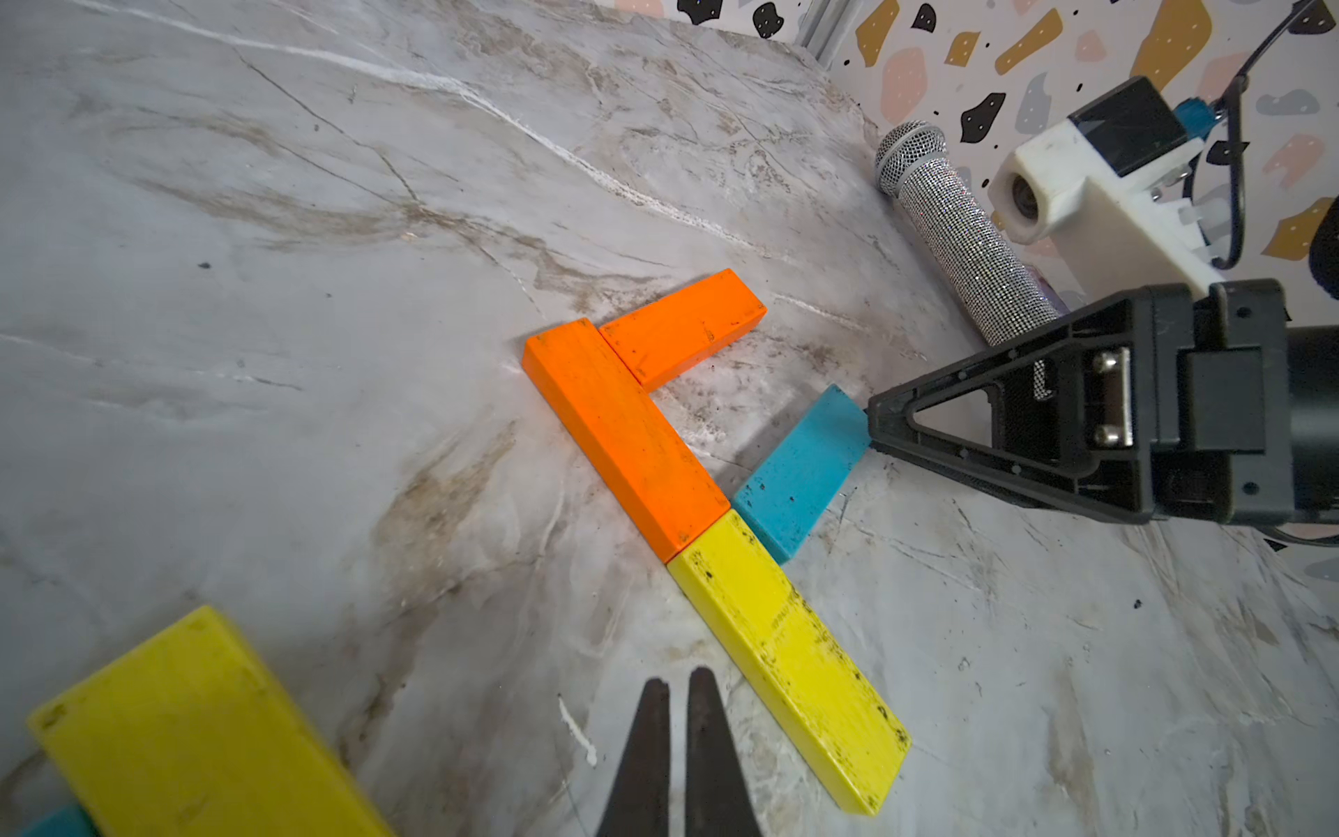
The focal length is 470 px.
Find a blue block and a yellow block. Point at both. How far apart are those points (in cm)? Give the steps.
Blue block: pixel (788, 492), depth ≈ 18.0 cm
Yellow block: pixel (853, 742), depth ≈ 14.3 cm
Difference in the image plane ≈ 6.7 cm
Depth difference = 18.0 − 14.3 = 3.7 cm
Distance = √(difference in the image plane² + depth difference²) = √(6.7² + 3.7²) = 7.7 cm
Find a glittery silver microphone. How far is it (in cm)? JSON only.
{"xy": [1006, 303], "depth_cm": 30.9}
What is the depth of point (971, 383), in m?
0.166
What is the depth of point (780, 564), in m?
0.170
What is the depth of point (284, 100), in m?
0.199
